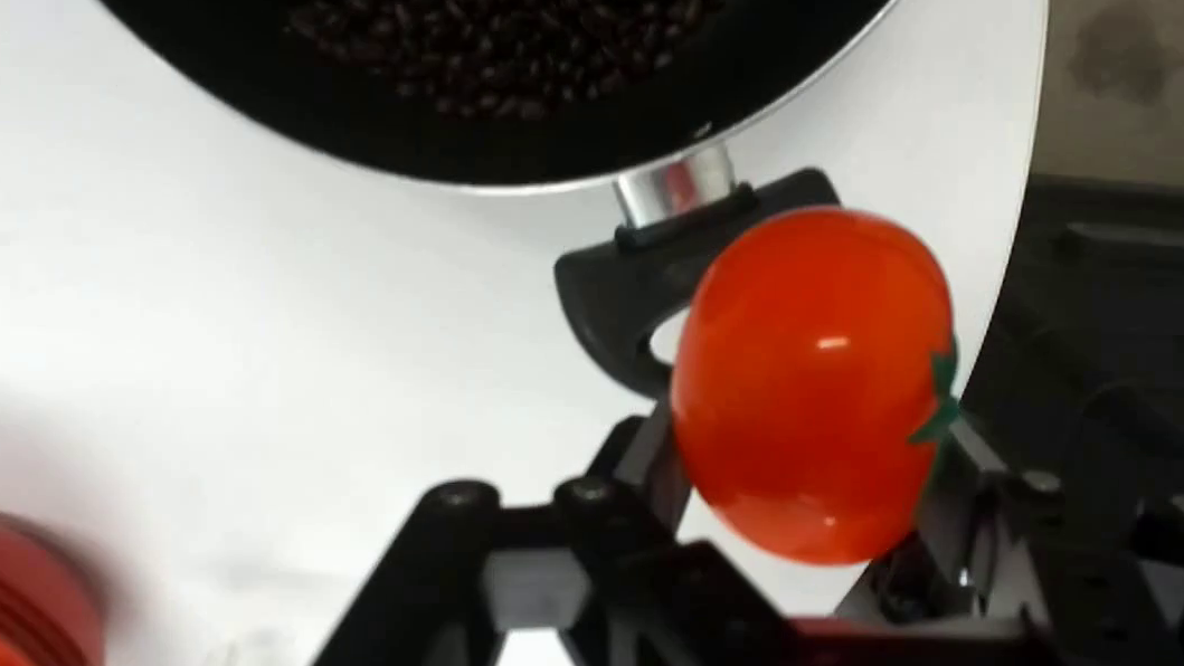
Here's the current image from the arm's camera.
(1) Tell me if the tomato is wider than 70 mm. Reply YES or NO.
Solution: NO
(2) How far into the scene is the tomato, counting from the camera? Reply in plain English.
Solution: The camera is 134 mm from the tomato.
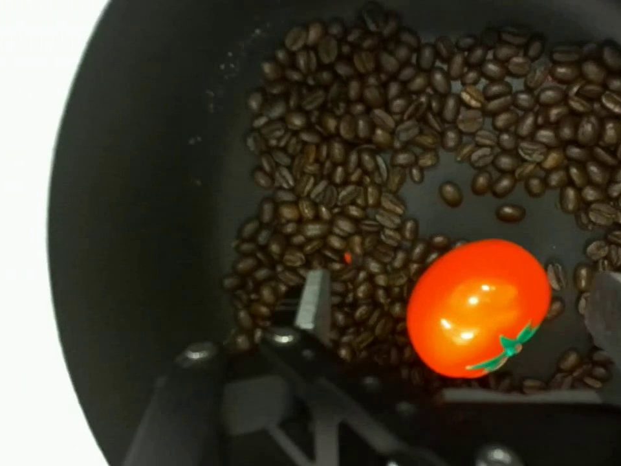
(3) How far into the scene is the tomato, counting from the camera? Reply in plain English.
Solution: The camera is 175 mm from the tomato.
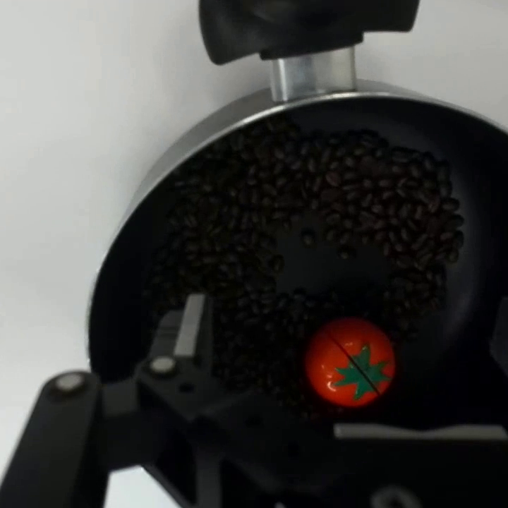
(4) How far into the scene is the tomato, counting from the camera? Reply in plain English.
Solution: The camera is 333 mm from the tomato.
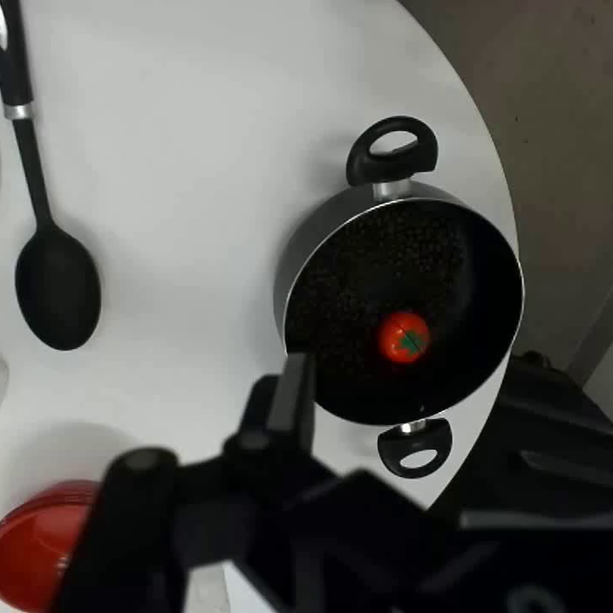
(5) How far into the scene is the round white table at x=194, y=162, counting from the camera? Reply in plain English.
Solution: The camera is 591 mm from the round white table.
